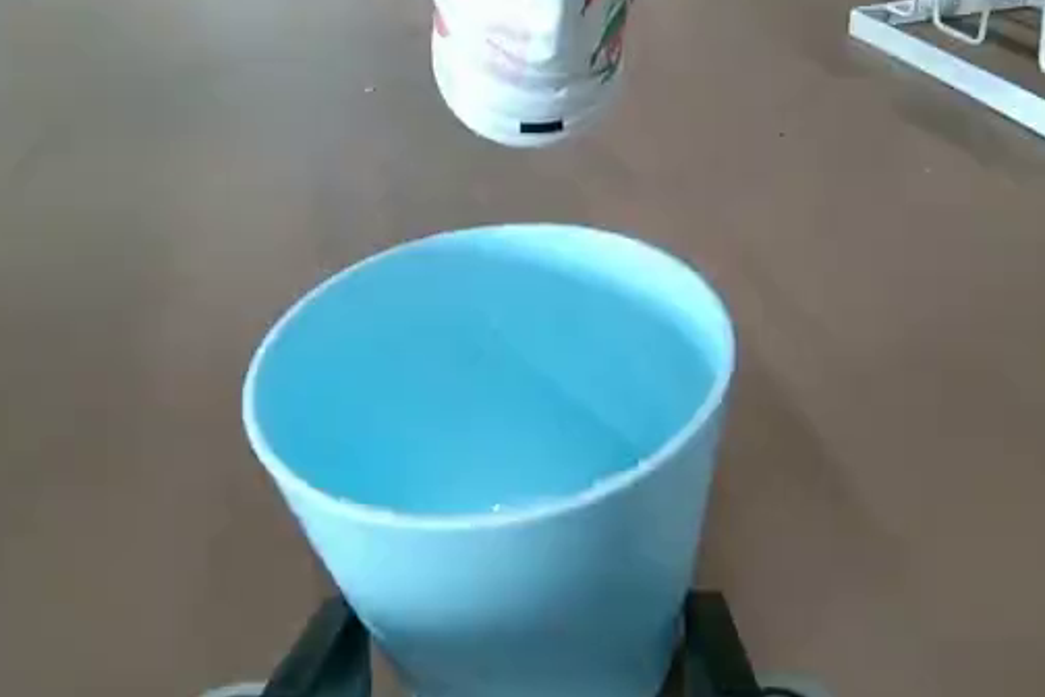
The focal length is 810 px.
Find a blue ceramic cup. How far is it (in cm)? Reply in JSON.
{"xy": [486, 411], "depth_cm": 17.2}
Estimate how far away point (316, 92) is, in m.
0.491
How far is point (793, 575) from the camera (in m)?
0.187
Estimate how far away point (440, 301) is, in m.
0.158
